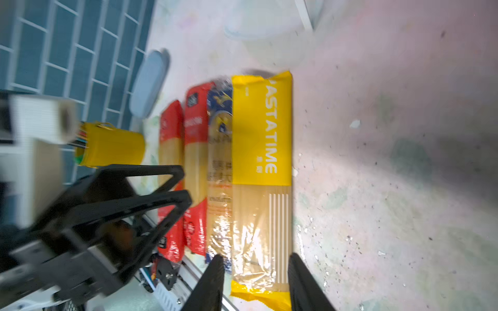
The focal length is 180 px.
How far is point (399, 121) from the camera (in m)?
0.19
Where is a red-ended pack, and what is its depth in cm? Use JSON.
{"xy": [196, 103], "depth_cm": 31.5}
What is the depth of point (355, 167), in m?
0.21
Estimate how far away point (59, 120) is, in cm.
11.4
